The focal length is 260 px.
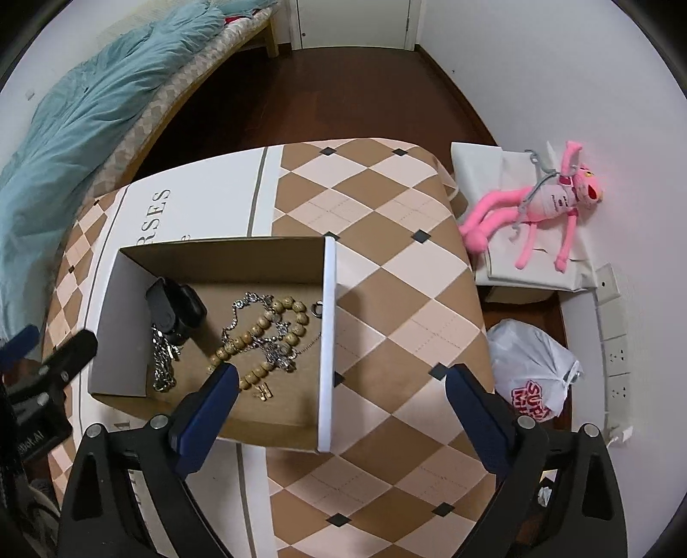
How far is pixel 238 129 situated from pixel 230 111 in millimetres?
218

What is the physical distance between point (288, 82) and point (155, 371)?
1554 mm

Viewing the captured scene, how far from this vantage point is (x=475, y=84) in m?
0.816

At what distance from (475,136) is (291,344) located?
1240mm

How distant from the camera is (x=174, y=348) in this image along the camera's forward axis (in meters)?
0.196

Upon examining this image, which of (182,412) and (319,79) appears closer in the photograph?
(182,412)

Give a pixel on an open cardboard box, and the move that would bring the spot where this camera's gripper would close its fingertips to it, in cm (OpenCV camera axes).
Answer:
(329, 335), offset (-0.7, -1.5, 0.2)

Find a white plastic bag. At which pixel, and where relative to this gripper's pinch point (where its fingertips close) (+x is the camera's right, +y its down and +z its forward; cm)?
(533, 378), offset (41.3, 15.0, 31.2)

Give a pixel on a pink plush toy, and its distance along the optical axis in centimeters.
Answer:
[550,202], 45.8 centimeters

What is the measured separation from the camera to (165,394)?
0.597 feet

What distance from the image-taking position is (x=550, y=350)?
45.1cm

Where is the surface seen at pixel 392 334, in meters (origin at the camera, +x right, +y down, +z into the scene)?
(0.040, 0.033, 0.202)

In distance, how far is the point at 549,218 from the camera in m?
0.493

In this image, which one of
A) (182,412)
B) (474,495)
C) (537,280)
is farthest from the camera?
(537,280)

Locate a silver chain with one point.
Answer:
[163,365]

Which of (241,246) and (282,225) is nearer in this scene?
(241,246)

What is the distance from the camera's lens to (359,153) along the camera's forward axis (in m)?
0.270

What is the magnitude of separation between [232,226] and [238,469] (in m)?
0.220

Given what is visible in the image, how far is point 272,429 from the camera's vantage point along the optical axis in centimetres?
15.8

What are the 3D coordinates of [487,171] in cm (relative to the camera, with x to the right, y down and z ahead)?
(38.4, -31.9, 57.1)

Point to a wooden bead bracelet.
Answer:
(262, 335)

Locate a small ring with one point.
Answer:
(317, 308)

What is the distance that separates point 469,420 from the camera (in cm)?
8.3
